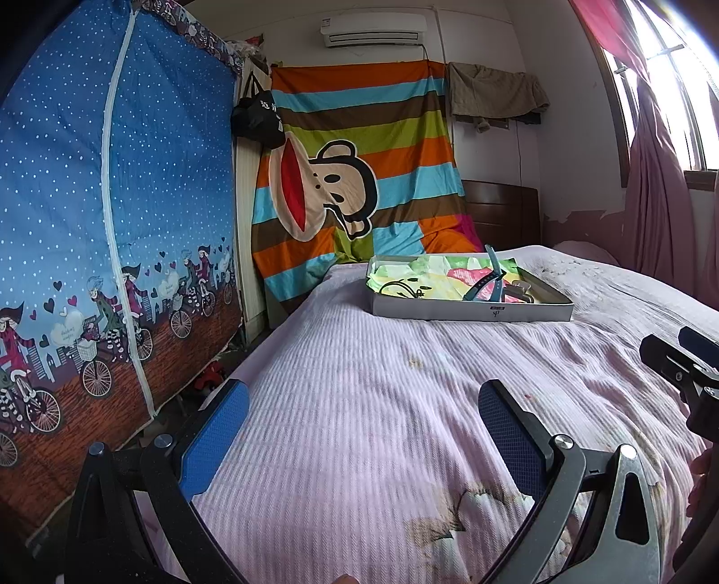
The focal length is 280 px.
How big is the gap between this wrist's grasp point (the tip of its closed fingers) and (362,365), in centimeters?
12.0

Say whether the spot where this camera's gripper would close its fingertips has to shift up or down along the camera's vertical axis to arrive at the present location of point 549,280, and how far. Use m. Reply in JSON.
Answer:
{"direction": "up", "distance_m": 0.085}

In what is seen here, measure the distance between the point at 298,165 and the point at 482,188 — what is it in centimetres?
122.1

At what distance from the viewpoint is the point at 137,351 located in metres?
0.550

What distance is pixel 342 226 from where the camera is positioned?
1463 mm

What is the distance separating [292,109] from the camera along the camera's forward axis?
1.418 meters

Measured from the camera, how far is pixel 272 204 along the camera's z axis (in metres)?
1.405

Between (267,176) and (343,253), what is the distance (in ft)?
2.077

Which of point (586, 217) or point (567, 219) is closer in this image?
point (586, 217)

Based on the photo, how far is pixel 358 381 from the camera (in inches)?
8.93

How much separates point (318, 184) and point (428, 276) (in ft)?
3.831

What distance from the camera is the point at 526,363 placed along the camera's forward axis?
0.260 meters

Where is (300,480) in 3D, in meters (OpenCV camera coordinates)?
(-0.034, 0.099, 0.128)

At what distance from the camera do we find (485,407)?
101 millimetres

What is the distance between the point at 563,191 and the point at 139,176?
7.156 ft

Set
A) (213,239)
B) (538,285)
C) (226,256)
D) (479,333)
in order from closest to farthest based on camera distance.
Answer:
(479,333) → (538,285) → (213,239) → (226,256)

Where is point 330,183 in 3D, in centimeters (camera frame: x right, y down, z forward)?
(-18.1, -70.6, 152.0)

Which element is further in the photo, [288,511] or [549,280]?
[549,280]

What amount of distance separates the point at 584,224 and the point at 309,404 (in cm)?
179.3

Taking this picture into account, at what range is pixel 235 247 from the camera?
1211 mm

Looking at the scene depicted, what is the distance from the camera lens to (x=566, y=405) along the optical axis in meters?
0.182

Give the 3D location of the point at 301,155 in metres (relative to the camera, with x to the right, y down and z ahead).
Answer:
(-0.351, -0.873, 1.439)

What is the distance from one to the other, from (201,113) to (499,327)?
1.151 metres

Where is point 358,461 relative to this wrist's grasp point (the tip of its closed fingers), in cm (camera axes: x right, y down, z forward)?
(-0.1, 6.0, 1.5)

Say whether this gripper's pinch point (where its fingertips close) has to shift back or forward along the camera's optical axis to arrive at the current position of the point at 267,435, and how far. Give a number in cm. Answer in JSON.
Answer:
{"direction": "forward", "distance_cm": 2.9}

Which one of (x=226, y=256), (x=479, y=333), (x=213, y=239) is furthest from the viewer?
(x=226, y=256)

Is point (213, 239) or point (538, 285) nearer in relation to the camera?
point (538, 285)
